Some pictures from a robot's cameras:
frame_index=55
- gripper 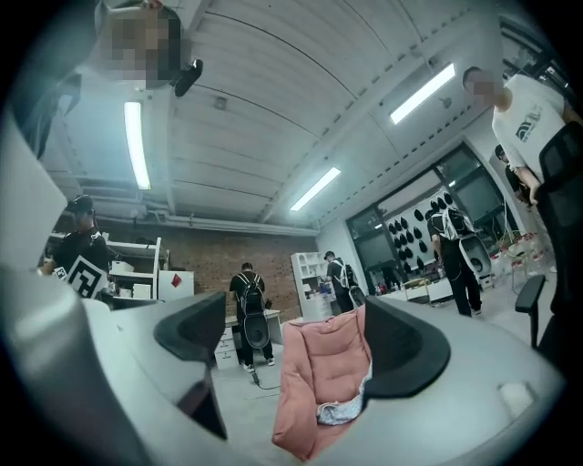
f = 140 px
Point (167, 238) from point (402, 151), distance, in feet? 16.5 feet.
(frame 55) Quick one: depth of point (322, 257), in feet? 12.8 feet.
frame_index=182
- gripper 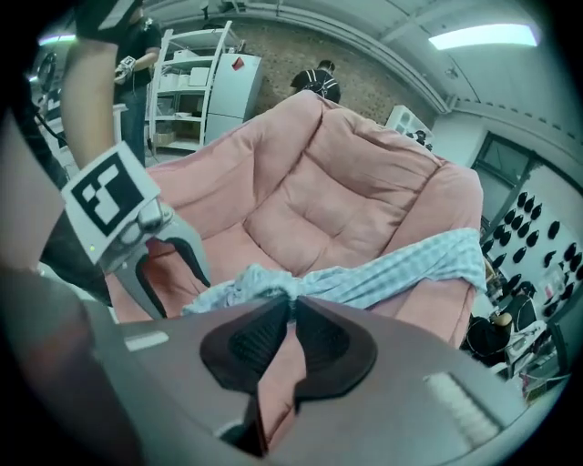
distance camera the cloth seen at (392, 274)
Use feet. 0.6 feet.
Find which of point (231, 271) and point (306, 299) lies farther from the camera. Point (231, 271).
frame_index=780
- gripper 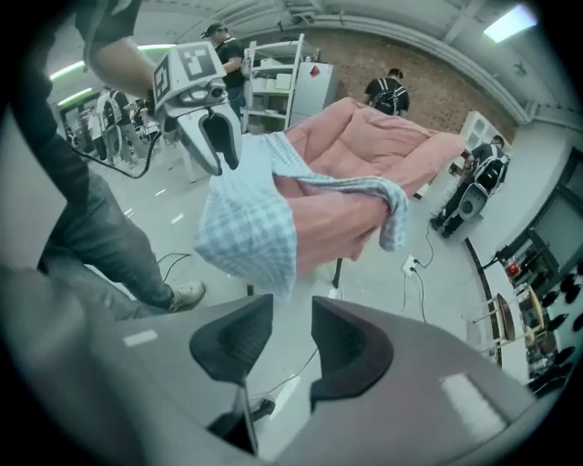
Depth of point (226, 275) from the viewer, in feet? 2.4 feet.
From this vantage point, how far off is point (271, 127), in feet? 8.1 feet.
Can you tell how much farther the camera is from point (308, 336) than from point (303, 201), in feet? 1.1 feet.
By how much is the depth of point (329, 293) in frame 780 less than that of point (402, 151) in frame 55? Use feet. 4.6 feet.
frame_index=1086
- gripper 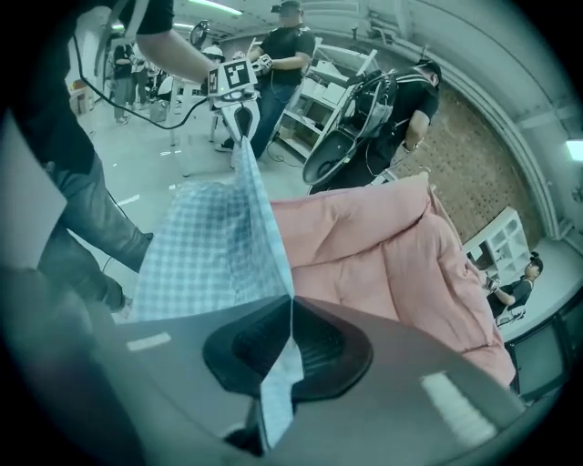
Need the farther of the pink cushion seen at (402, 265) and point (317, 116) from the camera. Point (317, 116).
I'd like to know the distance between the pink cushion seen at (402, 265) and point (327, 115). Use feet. 8.1 feet.
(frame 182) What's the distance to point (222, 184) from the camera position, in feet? 0.9 feet.
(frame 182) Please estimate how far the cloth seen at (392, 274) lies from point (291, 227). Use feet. 0.9 feet.
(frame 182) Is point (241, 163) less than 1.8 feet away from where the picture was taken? Yes.
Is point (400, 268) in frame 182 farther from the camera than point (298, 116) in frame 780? No.
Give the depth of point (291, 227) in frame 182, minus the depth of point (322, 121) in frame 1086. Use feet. -4.9 feet.
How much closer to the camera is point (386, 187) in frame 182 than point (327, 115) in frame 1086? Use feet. 4.9 feet.
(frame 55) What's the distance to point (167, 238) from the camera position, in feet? 7.0 feet.
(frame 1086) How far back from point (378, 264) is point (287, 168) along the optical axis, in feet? 5.0 feet.
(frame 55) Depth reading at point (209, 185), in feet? 6.9 feet.
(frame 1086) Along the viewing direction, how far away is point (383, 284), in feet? 1.1 feet.
